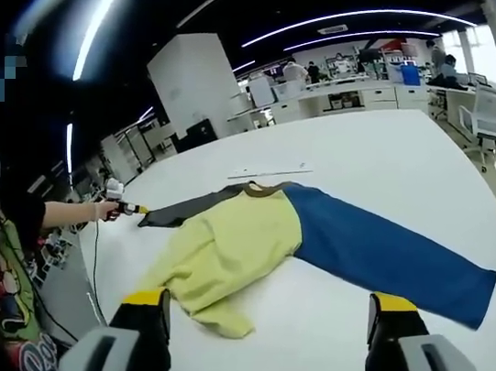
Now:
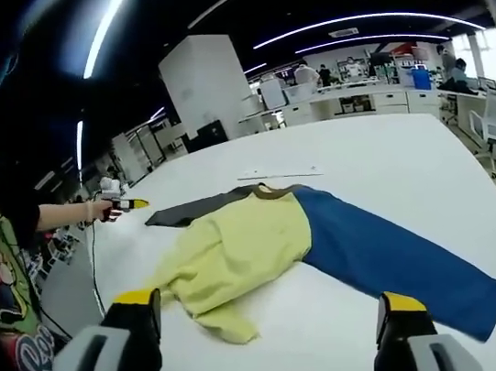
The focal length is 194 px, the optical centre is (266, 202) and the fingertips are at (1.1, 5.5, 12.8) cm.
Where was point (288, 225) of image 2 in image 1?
[278, 223]
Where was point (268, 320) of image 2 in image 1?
[262, 315]
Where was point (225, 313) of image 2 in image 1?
[220, 309]
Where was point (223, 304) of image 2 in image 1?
[218, 301]
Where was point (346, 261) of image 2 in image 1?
[337, 257]
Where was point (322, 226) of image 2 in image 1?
[312, 223]
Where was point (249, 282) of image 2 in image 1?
[242, 279]
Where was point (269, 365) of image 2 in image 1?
[265, 359]
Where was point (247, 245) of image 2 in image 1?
[239, 243]
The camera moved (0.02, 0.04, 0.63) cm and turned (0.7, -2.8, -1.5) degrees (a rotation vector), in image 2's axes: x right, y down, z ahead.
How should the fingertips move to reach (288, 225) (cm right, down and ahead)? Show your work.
Same point in image 1: (278, 223)
Lens distortion: small
With the camera's turn undone = (278, 223) rotated by (-0.7, 2.8, 1.5) degrees = (287, 226)
Shift in x = 287 - 288 = -1 px, too small to triangulate
Estimated depth ≈ 33.4 cm
Right of the camera = (x - centre x) × depth / focal length = (288 - 266) × 33.4 / 194 = 3.8 cm
Down from the camera = (y - centre y) × depth / focal length = (225 - 202) × 33.4 / 194 = 4.0 cm
Offset = (right, down, depth) - fingertips = (3.8, 4.0, 33.4) - (1.1, 5.5, 12.8) = (2.7, -1.5, 20.6) cm
Between the fingers? no
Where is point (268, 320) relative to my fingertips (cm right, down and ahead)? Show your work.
Same point in image 1: (262, 315)
Lens distortion: too large to triangulate
Estimated depth ≈ 20.7 cm
Right of the camera ≈ 0.3 cm
Down from the camera ≈ 14.5 cm
Offset = (right, down, depth) - fingertips = (0.3, 14.5, 20.7) - (1.1, 5.5, 12.8) = (-0.8, 9.0, 7.9) cm
Between the fingers? no
